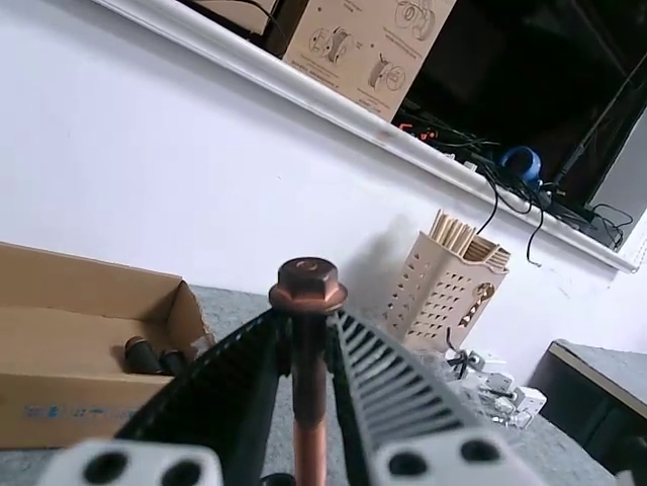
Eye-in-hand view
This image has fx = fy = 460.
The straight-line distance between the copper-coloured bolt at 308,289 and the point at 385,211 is 54.3 cm.
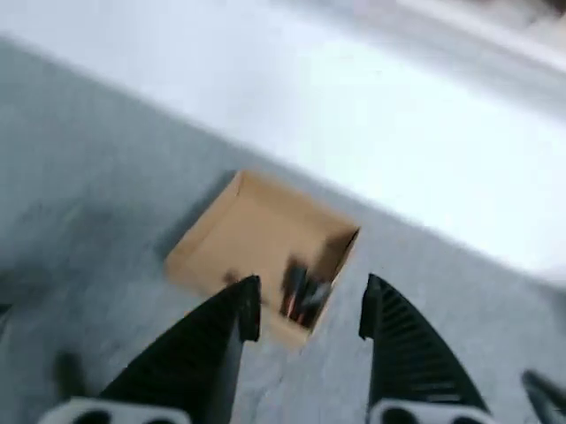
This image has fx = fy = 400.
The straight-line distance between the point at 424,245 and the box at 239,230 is 23.8 cm.
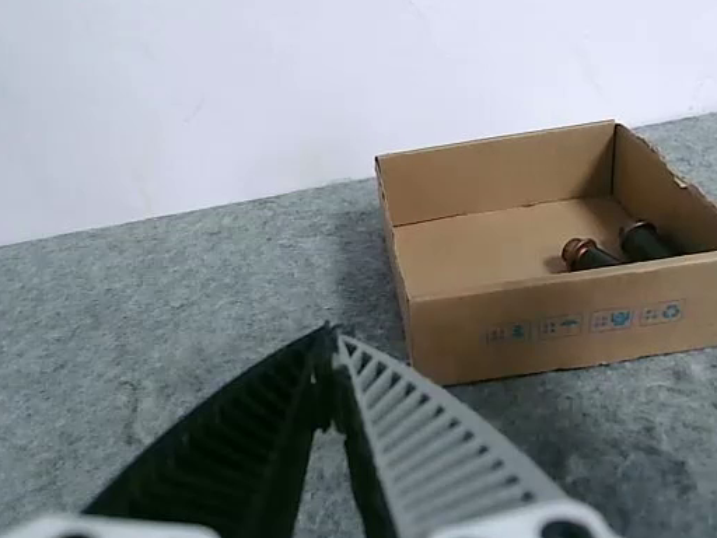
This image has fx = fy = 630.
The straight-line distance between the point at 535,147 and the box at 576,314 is 14.9 cm.
